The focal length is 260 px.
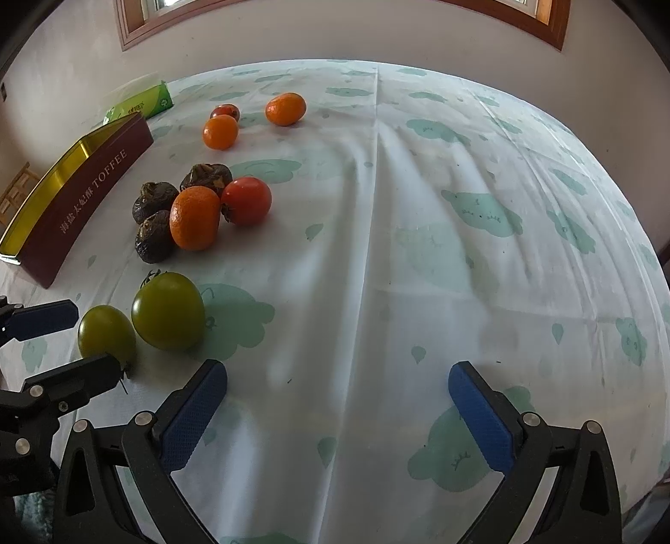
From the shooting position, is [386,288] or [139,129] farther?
[139,129]

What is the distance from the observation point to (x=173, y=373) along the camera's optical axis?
0.11 meters

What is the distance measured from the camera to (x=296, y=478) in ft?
0.27

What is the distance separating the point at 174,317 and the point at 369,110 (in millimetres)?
284

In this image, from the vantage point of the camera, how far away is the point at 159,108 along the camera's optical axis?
32.5cm

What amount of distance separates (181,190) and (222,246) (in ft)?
0.19

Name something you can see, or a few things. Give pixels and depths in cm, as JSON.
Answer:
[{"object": "green tomatoes", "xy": [168, 310], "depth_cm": 9.6}]

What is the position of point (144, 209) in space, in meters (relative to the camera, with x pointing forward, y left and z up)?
(0.144, 0.132, 0.045)

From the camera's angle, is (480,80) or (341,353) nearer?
(341,353)

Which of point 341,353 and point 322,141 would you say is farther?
point 322,141

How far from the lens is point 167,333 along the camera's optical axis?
0.315ft

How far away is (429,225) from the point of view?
0.16 meters

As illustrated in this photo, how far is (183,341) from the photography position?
0.10m

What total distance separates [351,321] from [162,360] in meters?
0.10

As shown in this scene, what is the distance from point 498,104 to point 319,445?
558 millimetres

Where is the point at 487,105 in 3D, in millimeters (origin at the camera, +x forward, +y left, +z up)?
(330, -260, 291)

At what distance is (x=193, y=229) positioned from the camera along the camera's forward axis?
0.413 feet

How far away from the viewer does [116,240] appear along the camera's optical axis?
6.24 inches
